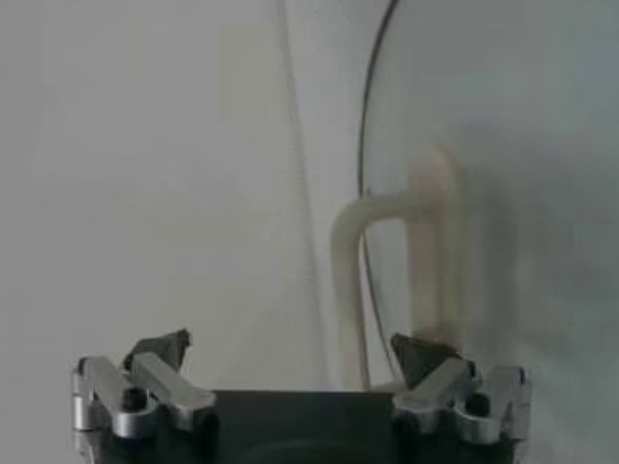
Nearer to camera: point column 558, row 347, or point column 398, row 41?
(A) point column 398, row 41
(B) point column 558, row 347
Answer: B
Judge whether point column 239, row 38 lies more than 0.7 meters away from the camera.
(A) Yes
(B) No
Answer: B
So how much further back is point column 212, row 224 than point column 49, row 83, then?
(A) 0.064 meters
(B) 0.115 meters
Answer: A
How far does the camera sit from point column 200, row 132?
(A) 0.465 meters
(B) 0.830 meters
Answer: A
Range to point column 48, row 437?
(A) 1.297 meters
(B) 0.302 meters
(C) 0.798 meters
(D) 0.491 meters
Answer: D
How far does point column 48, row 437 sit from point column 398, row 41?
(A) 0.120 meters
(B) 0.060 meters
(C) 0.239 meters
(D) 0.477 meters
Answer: D
